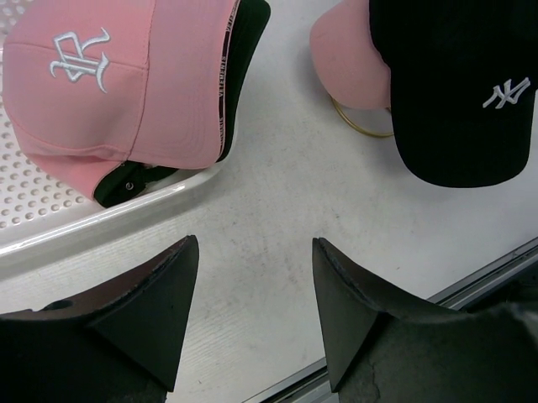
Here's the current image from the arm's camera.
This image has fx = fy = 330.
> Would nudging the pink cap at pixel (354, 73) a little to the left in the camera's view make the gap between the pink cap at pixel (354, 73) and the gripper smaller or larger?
smaller
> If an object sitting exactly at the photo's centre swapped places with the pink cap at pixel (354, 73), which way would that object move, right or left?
right
